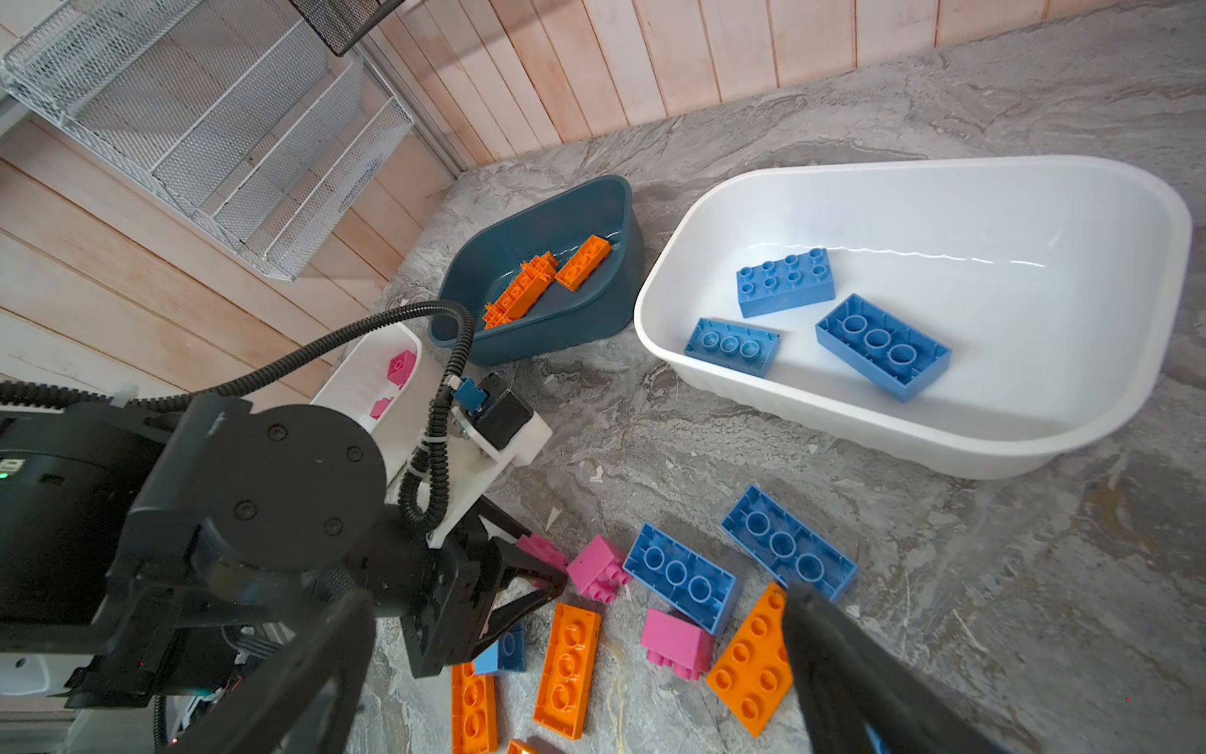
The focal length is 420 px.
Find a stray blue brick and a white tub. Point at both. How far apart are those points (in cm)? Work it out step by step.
Stray blue brick: pixel (894, 354), depth ≈ 25.5 cm
White tub: pixel (1027, 257), depth ≈ 24.9 cm
Difference across the image ≈ 9.1 cm
Depth difference = 25.5 − 24.9 = 0.6 cm
Total distance = √(difference across the image² + depth difference²) = √(9.1² + 0.6²) = 9.1 cm
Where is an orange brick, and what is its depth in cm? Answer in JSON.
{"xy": [751, 673], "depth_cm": 22.3}
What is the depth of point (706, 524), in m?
0.280
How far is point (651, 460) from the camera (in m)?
0.325
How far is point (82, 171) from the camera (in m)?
0.536
